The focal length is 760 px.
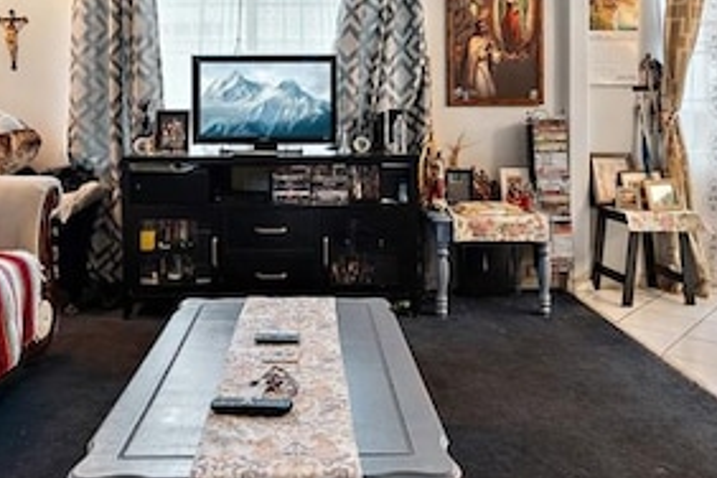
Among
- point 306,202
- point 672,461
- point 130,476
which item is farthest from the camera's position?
point 306,202

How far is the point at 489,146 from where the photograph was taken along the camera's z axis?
4452 mm

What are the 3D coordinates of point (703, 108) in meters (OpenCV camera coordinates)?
(1.92, -0.76, 4.51)

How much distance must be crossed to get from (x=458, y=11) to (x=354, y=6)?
2.05 ft

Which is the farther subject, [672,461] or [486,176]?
[486,176]

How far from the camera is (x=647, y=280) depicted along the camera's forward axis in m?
4.62

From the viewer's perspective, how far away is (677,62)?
4.35 m

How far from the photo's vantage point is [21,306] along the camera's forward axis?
263 centimetres

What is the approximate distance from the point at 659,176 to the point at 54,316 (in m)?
3.28

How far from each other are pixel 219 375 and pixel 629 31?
3.58 m

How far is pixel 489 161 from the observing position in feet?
14.6

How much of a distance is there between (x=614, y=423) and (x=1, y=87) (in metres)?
3.44

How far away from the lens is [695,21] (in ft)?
14.2

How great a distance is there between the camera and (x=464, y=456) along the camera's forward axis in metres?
2.37

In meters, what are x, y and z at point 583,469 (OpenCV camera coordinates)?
(0.62, 0.64, 2.32)

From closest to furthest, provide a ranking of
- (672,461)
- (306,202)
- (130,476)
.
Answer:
1. (130,476)
2. (672,461)
3. (306,202)

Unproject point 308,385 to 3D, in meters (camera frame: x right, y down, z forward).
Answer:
(-0.12, 0.32, 1.74)

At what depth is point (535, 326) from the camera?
3778 mm

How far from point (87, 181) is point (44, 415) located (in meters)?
1.70

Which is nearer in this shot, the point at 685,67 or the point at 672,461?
the point at 672,461

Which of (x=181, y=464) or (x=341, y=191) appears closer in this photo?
(x=181, y=464)

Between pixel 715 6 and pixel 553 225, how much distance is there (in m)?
1.56

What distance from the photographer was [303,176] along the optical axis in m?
3.86
